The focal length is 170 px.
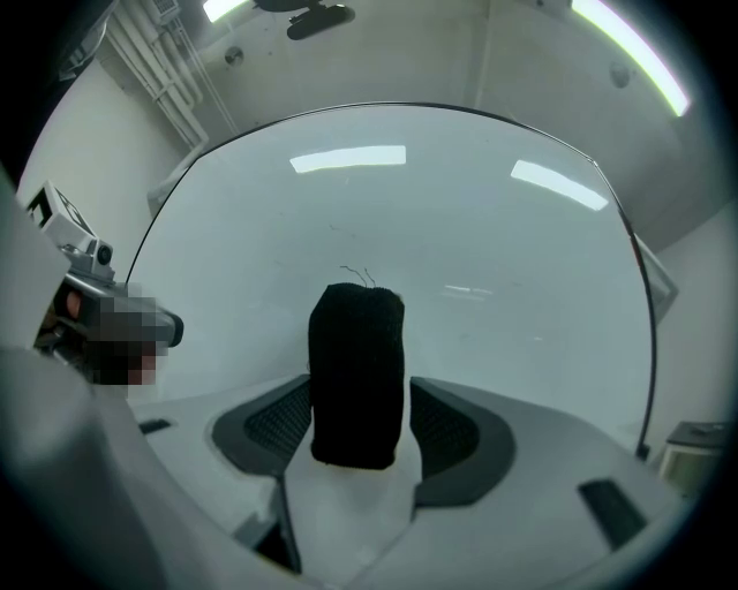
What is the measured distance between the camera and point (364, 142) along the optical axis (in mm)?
221

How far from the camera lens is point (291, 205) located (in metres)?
0.198

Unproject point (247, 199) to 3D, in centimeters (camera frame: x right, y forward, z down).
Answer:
(-18.4, 22.0, -14.5)

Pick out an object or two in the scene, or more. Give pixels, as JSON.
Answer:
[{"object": "eraser", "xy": [359, 375]}]

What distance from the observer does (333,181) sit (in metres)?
0.200

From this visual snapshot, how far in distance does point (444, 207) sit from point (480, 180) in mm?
78

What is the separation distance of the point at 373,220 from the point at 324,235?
0.176 ft

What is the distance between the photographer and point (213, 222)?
0.220 metres

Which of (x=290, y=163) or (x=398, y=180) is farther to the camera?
(x=290, y=163)

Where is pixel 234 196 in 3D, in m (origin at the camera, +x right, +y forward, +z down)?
(-0.224, 0.232, -0.165)

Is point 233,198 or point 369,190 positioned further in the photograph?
point 233,198

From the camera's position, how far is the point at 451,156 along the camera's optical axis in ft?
0.630

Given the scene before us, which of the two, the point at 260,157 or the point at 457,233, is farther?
the point at 260,157

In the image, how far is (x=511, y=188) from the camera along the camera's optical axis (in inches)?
6.54

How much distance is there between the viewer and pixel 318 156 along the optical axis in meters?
0.225

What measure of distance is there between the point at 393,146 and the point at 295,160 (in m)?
0.156

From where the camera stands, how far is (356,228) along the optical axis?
174 mm

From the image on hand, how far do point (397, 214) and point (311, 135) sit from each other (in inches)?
10.70
